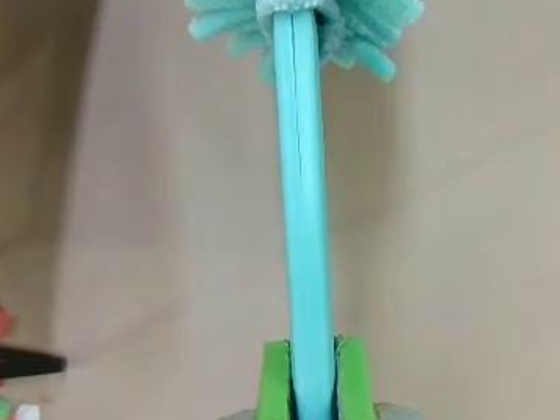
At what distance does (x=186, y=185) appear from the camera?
40.0cm

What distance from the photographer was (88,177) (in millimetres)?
413

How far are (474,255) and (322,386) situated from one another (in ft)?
0.877

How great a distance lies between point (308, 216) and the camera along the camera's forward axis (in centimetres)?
12.3

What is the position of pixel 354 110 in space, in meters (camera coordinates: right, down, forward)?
(0.053, -0.070, 0.392)

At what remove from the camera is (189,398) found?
370mm

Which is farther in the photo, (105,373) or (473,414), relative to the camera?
(105,373)

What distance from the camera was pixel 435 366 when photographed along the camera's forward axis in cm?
35.1

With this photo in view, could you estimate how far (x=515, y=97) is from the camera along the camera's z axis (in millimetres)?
378

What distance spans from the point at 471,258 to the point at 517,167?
7.2cm

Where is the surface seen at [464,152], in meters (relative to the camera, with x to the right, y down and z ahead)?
(0.127, -0.040, 0.376)

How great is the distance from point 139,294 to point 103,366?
0.059 meters

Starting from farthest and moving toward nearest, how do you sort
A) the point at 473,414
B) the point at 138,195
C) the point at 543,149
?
1. the point at 138,195
2. the point at 543,149
3. the point at 473,414

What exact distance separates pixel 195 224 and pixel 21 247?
0.476 feet

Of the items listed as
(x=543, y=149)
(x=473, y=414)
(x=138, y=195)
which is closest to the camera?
(x=473, y=414)

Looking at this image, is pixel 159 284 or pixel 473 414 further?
pixel 159 284

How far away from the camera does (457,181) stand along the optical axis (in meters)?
0.372

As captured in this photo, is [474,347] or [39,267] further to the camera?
[39,267]

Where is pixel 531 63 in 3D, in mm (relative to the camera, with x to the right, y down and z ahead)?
(185, -108, 381)

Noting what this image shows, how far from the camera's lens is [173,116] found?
0.412m

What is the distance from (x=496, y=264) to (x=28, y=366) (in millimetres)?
317

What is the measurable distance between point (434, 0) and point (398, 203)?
161mm

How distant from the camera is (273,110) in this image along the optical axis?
0.401 m
